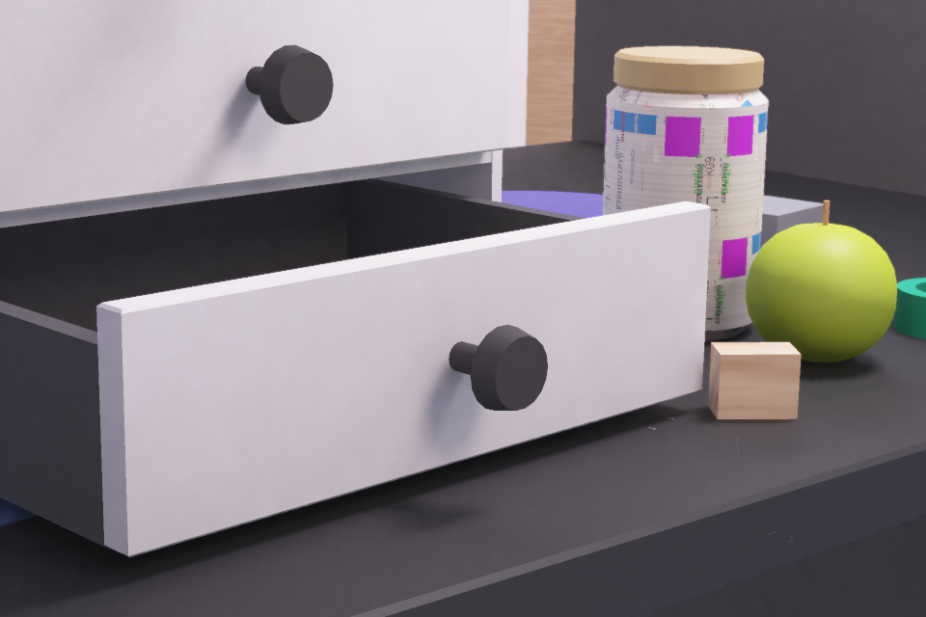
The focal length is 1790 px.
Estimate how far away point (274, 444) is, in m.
0.533
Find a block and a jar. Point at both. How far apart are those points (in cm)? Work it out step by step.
Block: at (754, 380), depth ≈ 66.8 cm
Jar: at (694, 154), depth ≈ 75.8 cm
Gap in the image plane ≈ 9.3 cm
Depth gap = 75.8 - 66.8 = 9.0 cm
Straight-line distance = √(gap in the image plane² + depth gap²) = √(9.3² + 9.0²) = 12.9 cm
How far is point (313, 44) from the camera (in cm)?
65.2
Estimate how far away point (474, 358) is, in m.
0.559
